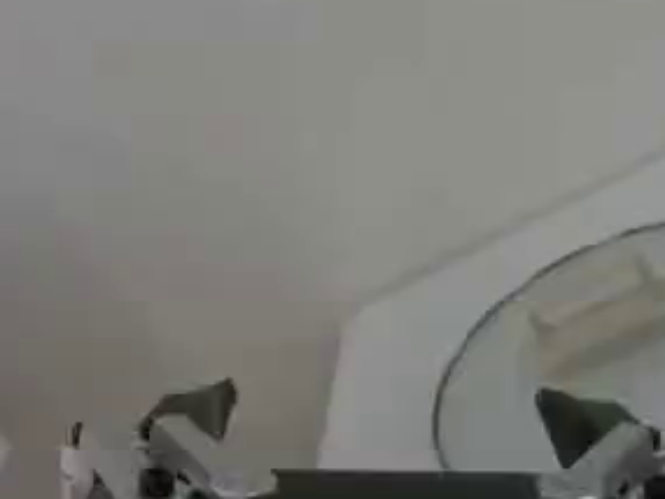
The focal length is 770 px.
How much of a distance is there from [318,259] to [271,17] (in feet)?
0.85

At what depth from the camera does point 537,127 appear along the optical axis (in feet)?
2.35

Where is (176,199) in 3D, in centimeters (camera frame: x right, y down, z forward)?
(-16.4, -5.4, 81.1)

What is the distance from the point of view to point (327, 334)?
34.25 inches

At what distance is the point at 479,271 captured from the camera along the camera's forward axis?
741 mm

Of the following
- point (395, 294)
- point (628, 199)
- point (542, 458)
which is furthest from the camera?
point (395, 294)

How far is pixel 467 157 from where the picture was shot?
2.438ft

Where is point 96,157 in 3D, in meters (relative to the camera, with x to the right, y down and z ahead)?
(-0.244, -0.096, 0.799)

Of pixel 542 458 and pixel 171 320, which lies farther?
pixel 171 320

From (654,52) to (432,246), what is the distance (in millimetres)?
281

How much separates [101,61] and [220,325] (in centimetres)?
31.8

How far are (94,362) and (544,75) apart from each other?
614 millimetres

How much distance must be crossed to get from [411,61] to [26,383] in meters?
0.62

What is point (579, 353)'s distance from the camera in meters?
0.52

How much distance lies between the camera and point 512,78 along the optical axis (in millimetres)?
698

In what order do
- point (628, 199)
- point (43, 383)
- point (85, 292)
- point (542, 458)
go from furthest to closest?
point (43, 383), point (85, 292), point (628, 199), point (542, 458)

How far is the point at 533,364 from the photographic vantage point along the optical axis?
22.35 inches

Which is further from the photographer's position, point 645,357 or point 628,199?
point 628,199

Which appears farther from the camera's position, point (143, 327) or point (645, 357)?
point (143, 327)

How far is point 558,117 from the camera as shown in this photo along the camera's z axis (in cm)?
71.0

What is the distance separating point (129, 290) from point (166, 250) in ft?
0.24

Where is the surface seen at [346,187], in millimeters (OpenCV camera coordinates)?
(15, -63, 778)

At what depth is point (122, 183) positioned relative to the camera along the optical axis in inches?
31.92
